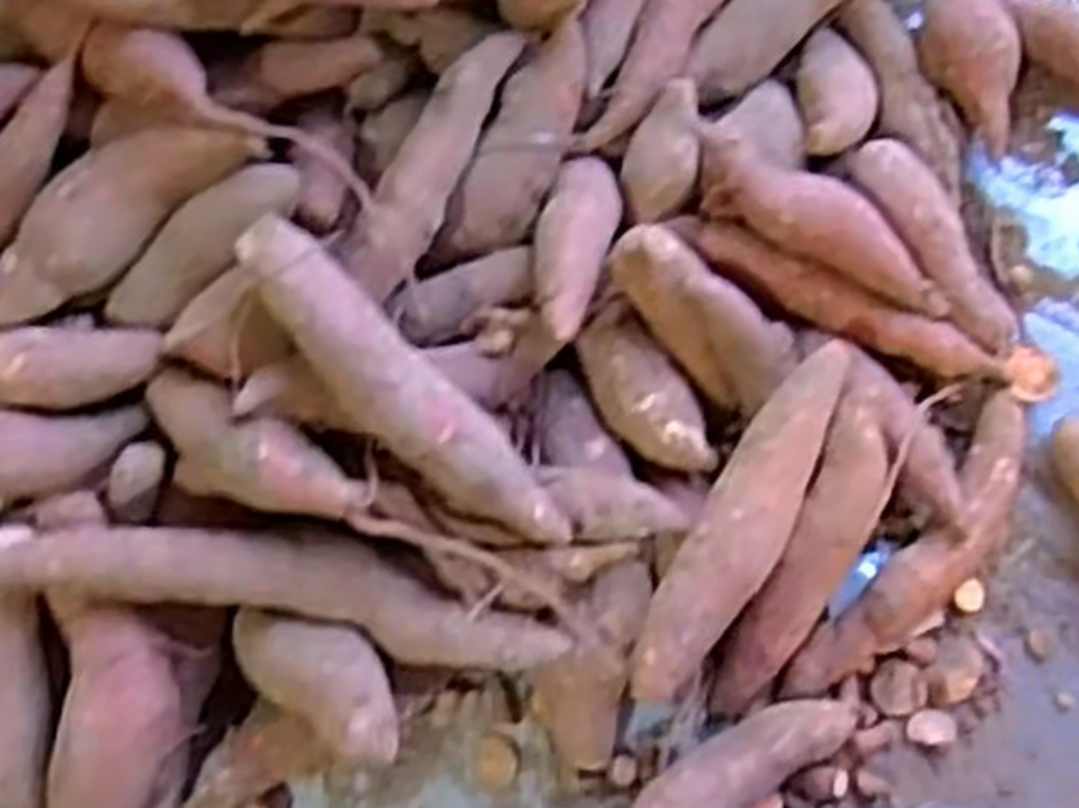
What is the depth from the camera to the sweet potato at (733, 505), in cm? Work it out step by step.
Opposite edges: (845, 343), (644, 703)
True size across the line of sight ≈ 15.2 cm
Size in the image = √((845 - 644)² + (703 - 343)²) = 412 px
Focal length ≈ 1340 px
Depth = focal length · true size / size in the image = 1340 · 15.2 / 412 = 49.4 cm
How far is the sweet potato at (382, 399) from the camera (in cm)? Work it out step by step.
Opposite edges: (244, 233), (552, 544)
True size across the line of sight ≈ 15.0 cm
Size in the image = √((552 - 244)² + (544 - 233)²) = 438 px
Depth = focal length · true size / size in the image = 1340 · 15.0 / 438 = 45.9 cm
